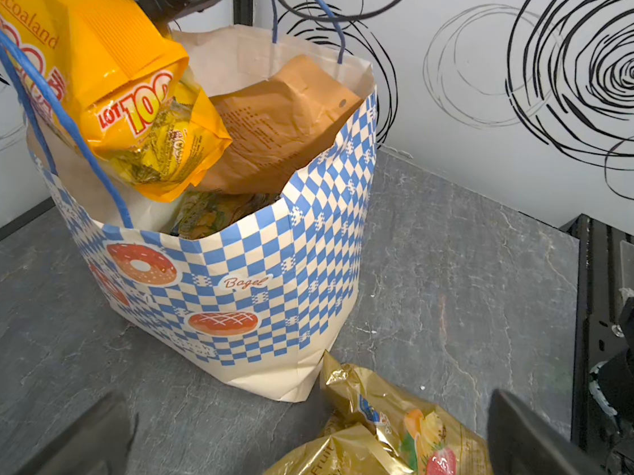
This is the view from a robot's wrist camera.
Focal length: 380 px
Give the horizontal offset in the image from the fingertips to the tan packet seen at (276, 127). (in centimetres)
2.4 centimetres to the left
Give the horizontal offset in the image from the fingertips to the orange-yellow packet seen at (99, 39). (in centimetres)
9.6 centimetres to the left
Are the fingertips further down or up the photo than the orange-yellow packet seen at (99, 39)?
Down
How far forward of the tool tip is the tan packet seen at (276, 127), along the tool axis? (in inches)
~9.3 inches
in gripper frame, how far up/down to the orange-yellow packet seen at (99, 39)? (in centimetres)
6.8 centimetres up
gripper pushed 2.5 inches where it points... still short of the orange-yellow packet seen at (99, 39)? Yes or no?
Yes
